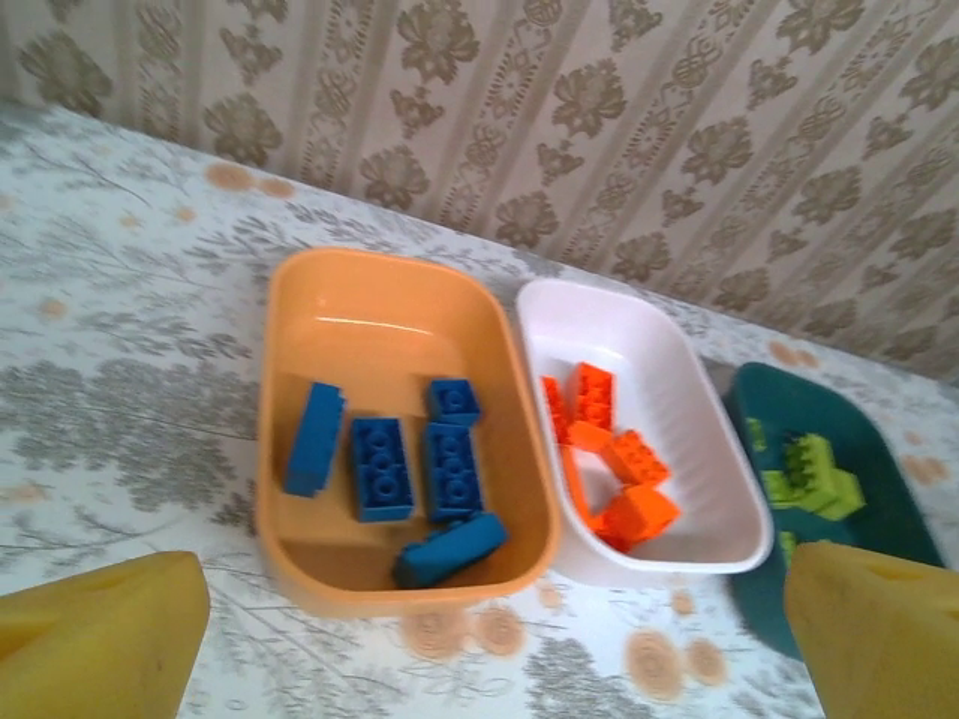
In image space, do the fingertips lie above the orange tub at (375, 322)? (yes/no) No.
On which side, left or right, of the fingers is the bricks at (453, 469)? Left!
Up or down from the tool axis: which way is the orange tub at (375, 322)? Move the gripper down.
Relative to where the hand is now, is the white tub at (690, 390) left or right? The white tub at (690, 390)? right.
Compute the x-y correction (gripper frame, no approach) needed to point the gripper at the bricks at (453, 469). To line the gripper up with the bricks at (453, 469) in its own frame, it should move 23 millimeters to the left and 161 millimeters down.
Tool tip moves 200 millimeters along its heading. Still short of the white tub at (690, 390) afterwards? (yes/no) yes
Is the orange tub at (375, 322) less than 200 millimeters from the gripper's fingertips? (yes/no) no
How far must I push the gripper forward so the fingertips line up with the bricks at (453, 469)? Close to 245 millimeters.
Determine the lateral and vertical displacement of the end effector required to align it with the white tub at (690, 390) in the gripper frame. It's 166 millimeters to the right and 160 millimeters down.
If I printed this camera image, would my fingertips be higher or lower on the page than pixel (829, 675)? In the camera image, the fingertips appear higher than pixel (829, 675).
